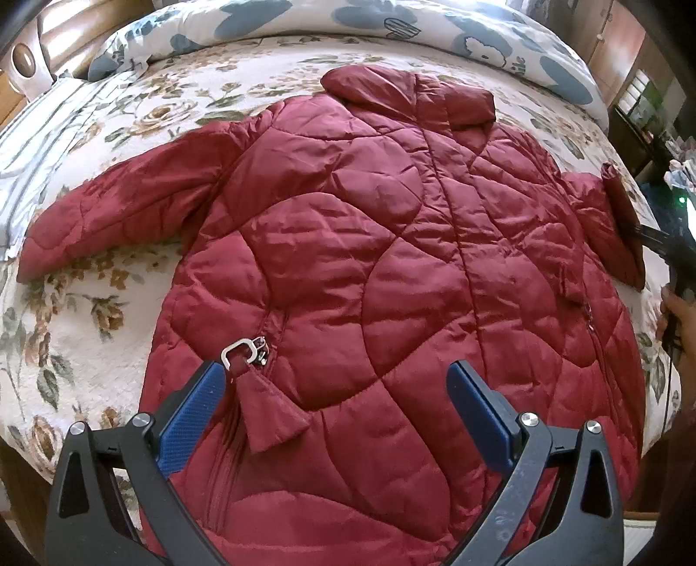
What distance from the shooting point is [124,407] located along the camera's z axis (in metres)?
0.162

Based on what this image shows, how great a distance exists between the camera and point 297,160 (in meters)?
0.207

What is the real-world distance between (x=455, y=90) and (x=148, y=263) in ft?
1.460

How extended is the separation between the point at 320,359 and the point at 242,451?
79 millimetres

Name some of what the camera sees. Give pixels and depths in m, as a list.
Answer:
- red quilted coat (370, 270): 0.184 m

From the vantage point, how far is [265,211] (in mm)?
199

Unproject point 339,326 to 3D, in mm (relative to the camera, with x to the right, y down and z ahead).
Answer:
(3, 26, 168)

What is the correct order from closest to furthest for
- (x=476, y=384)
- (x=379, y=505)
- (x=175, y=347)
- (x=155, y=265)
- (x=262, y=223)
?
1. (x=476, y=384)
2. (x=379, y=505)
3. (x=175, y=347)
4. (x=262, y=223)
5. (x=155, y=265)

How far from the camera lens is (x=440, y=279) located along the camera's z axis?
0.184 m

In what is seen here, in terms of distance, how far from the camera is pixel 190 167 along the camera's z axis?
0.191 metres

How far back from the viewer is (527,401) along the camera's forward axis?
0.471ft

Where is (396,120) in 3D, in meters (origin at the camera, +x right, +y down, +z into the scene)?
(0.074, -0.199, 0.276)

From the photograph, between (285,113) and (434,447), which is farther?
(285,113)

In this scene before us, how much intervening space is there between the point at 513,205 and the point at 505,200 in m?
0.011

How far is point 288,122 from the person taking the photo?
221 mm

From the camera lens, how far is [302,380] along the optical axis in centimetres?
15.3

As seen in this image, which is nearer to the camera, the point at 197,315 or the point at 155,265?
the point at 197,315

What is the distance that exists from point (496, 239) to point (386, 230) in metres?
0.109
